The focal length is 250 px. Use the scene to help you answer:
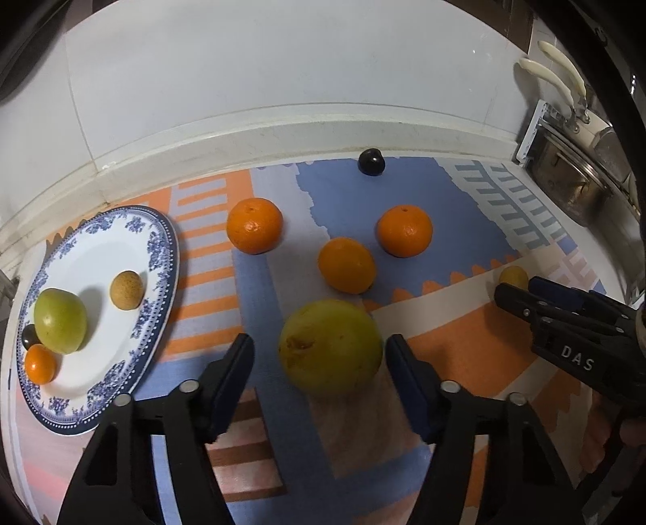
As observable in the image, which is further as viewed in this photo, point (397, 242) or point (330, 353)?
point (397, 242)

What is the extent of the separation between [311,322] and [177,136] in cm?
25.5

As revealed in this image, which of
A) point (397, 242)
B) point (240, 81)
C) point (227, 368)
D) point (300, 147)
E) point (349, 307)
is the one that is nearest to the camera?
point (227, 368)

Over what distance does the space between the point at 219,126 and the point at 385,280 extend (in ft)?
0.766

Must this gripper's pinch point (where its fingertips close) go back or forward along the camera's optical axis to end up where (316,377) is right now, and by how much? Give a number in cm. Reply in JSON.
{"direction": "back", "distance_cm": 3.8}

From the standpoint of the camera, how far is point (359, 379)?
0.095m

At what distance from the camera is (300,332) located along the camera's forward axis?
97mm

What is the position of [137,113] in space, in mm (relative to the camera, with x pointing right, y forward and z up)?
(-193, 167, 170)

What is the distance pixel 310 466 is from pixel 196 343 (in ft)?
0.312

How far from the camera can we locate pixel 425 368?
0.082m

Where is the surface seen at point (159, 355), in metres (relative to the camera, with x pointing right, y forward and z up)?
(-0.099, 0.123, -0.050)

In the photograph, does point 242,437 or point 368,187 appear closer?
point 242,437

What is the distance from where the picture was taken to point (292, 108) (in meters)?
0.233

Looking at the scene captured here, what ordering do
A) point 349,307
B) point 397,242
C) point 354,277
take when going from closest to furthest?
point 349,307 < point 354,277 < point 397,242

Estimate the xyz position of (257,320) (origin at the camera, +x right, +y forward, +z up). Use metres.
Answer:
(-0.038, 0.144, -0.028)

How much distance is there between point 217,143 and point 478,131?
40.4 cm

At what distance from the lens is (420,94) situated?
250mm

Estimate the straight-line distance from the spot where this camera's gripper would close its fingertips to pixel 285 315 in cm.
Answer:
2.9

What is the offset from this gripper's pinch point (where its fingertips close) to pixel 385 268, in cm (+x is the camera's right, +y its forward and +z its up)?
(4.7, 4.2, 3.9)

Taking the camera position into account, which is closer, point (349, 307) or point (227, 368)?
point (227, 368)

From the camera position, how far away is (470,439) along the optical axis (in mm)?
47

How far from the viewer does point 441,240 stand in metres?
0.195

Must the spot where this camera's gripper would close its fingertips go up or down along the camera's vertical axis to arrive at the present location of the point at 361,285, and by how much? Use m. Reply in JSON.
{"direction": "up", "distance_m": 0.028}

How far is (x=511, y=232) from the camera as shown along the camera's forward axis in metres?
0.216

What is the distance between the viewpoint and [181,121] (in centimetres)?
19.9

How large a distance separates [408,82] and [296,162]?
18.6cm

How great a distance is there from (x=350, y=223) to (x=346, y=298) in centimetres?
7.3
